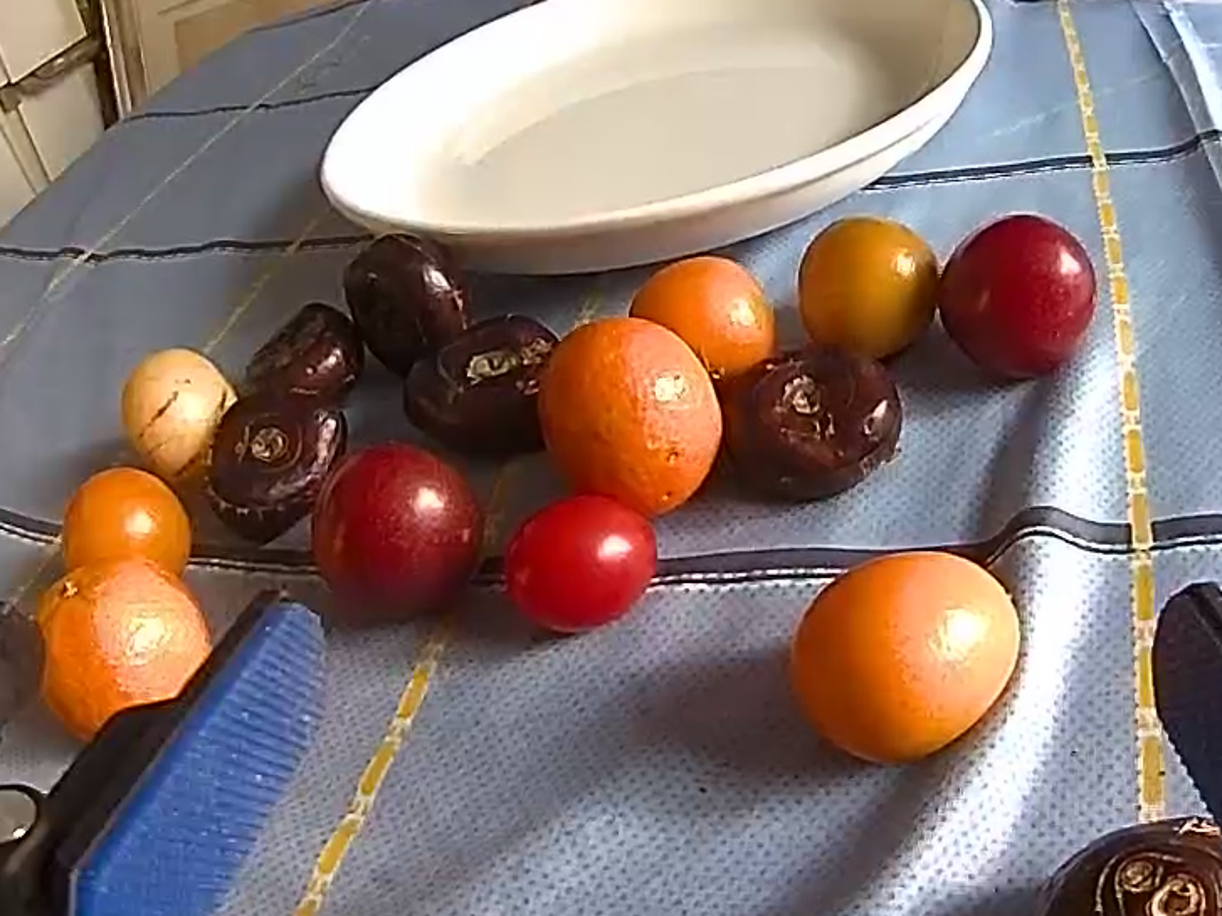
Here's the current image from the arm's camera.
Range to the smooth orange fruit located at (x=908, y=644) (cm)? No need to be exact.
16 cm from the camera.
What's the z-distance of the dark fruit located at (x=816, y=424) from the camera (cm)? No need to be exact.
It's 23 cm away.
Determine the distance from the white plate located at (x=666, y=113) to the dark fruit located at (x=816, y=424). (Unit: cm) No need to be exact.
I'd say 22 cm.
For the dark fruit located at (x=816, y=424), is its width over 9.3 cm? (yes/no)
no
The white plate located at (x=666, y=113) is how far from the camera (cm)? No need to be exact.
It's 42 cm away.
